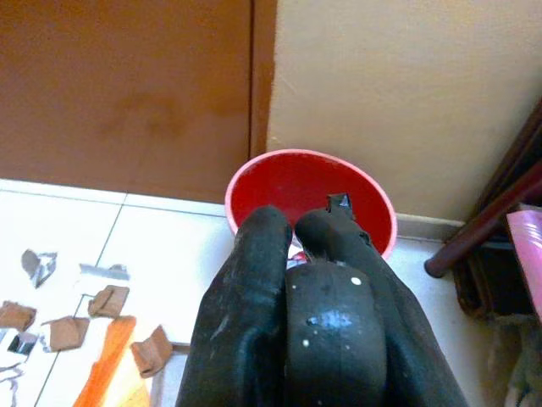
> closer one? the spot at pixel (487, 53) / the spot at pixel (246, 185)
spot at pixel (487, 53)
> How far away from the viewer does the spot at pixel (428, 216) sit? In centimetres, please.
83.0
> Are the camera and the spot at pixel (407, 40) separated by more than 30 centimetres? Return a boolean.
True
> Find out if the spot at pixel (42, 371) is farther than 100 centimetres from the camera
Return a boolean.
False
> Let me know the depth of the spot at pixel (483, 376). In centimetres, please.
68.8
